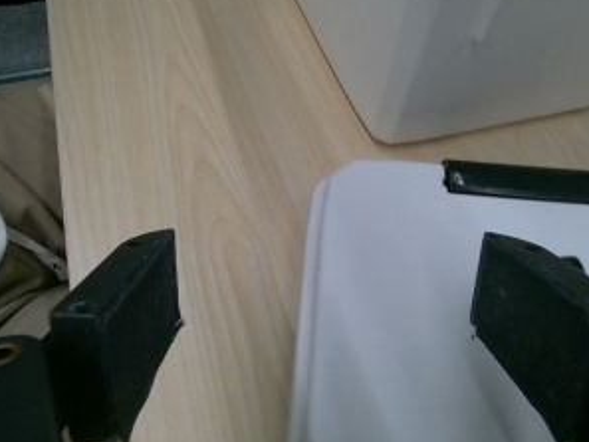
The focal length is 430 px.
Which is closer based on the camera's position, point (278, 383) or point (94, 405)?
point (94, 405)

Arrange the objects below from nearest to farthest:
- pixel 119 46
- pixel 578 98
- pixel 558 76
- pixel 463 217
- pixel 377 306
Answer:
pixel 377 306 < pixel 463 217 < pixel 558 76 < pixel 578 98 < pixel 119 46

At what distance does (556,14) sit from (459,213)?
3.50 inches

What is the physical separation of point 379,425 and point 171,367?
3.23 inches

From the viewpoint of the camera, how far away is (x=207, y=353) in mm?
171

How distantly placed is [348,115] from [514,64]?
8.6 centimetres

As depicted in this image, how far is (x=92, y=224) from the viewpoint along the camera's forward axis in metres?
0.200

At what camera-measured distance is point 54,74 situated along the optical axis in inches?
10.07

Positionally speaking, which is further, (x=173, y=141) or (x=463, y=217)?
(x=173, y=141)

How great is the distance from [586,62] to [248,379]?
0.214 m

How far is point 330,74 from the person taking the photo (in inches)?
10.40

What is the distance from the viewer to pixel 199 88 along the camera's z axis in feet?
0.831

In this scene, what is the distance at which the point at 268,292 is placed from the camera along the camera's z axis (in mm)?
186

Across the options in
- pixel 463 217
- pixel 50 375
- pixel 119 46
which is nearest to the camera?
pixel 50 375

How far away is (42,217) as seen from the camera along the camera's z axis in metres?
0.315

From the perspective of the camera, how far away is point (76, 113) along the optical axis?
0.784ft

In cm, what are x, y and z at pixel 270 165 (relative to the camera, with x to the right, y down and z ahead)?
(-1.3, -2.9, 22.4)

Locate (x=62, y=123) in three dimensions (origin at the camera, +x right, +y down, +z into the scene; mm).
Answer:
(-128, -54, 234)

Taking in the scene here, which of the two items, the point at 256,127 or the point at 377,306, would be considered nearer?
the point at 377,306

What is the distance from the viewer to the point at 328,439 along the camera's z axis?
13.3 centimetres

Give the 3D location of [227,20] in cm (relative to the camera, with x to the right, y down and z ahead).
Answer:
(-4.6, -13.5, 29.0)

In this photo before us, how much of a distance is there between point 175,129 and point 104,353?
0.615ft

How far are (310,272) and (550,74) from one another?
0.152m
